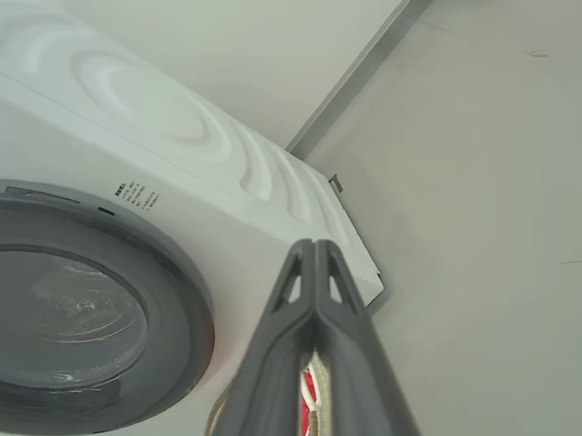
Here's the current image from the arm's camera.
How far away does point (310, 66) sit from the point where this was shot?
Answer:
105.9 centimeters
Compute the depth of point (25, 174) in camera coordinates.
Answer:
45.3 centimeters
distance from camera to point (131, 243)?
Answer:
47.9 centimeters
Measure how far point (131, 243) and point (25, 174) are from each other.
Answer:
13.5 centimeters
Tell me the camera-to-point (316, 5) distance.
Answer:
98.6 centimeters
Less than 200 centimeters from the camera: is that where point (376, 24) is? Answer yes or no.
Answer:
yes
